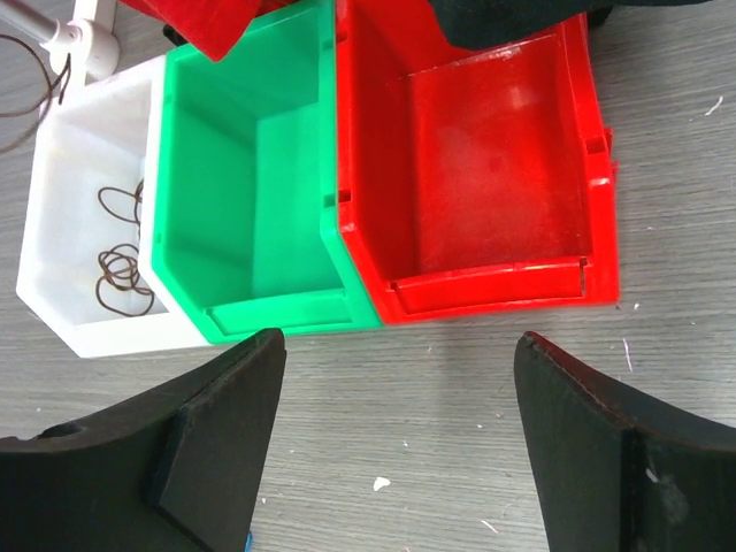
1. If the gripper is at the image centre, which way, left or right, must it move in the image to get away from the white bin at column 98, row 137? Return JSON.
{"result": "right"}
2. Would turning the camera right reduce the error in centring the white bin at column 98, row 137? Return JSON.
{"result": "no"}
